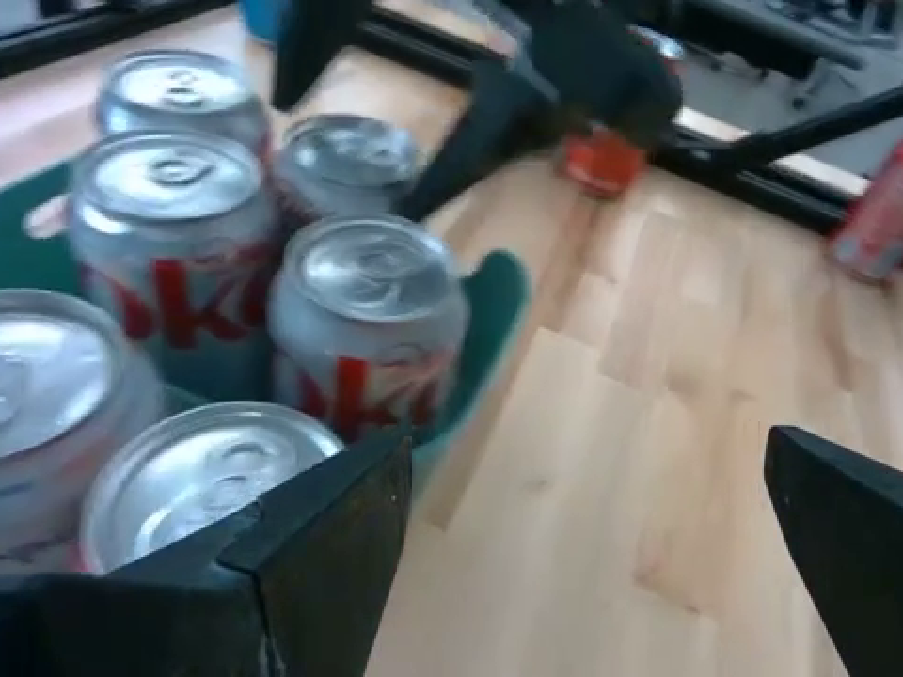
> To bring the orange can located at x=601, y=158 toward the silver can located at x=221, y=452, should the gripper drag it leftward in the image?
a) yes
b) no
a
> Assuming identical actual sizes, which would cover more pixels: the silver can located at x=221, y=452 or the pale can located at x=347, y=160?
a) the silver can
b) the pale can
a
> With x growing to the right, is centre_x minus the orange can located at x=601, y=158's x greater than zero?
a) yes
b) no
b
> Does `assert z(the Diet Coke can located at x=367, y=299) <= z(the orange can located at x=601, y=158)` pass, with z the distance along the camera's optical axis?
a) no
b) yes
b
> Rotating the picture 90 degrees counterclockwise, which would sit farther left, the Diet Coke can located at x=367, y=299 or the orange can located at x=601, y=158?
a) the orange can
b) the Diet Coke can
a
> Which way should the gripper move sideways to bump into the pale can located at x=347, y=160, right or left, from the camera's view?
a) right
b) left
b
